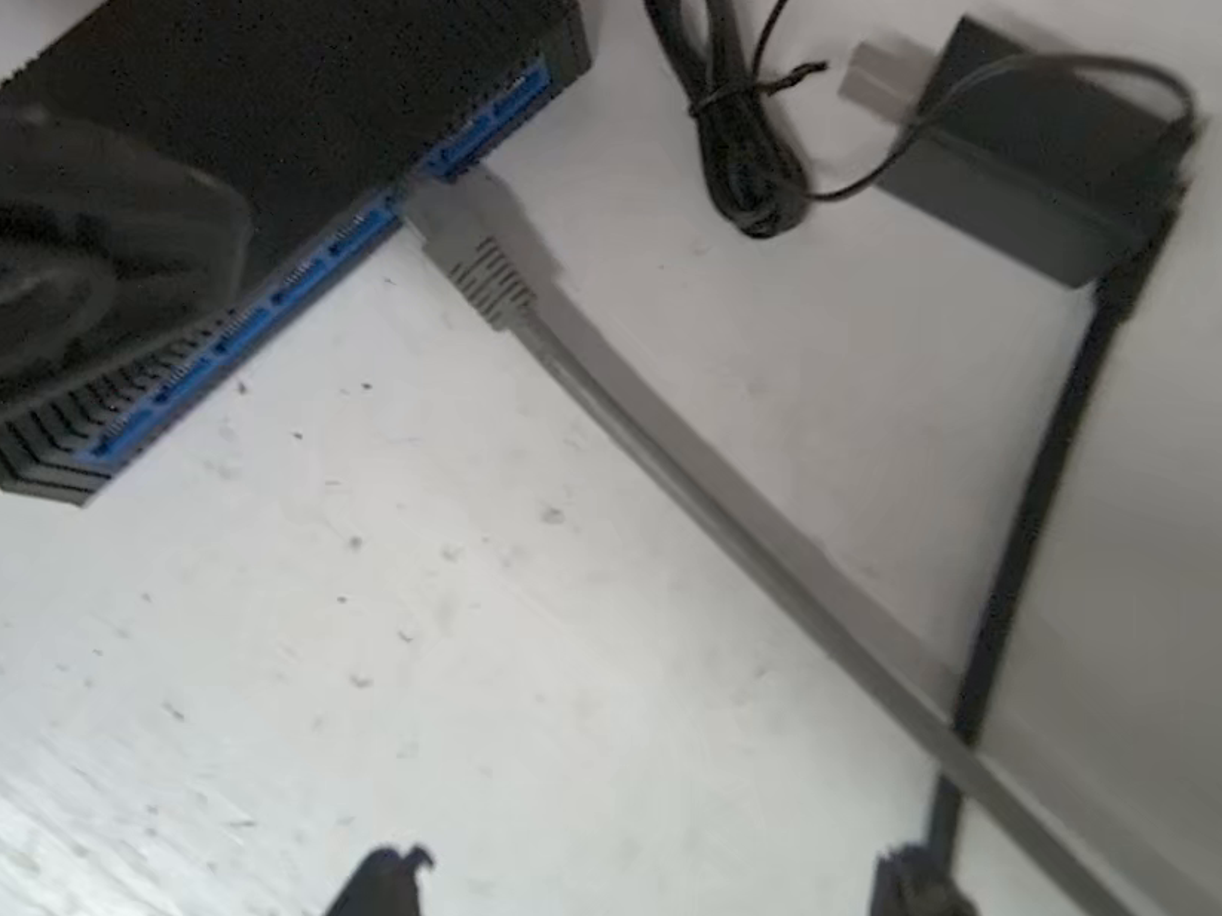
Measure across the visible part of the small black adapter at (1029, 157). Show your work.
Actual size ≈ 5.1 cm
Opposite edges: (915, 104), (1167, 221)
Size in pixels = √((1167 − 915)² + (221 − 104)²) = 278 px
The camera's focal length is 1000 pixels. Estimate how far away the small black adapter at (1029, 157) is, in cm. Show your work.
Depth = focal length × actual size ÷ size in pixels = 1000 × 5.1 ÷ 278 = 18.3 cm
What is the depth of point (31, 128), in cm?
8.4
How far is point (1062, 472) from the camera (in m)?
0.205
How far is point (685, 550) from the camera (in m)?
0.207
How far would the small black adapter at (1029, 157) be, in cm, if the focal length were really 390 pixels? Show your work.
Depth = focal length × actual size ÷ size in pixels = 390 × 5.1 ÷ 278 = 7.2 cm
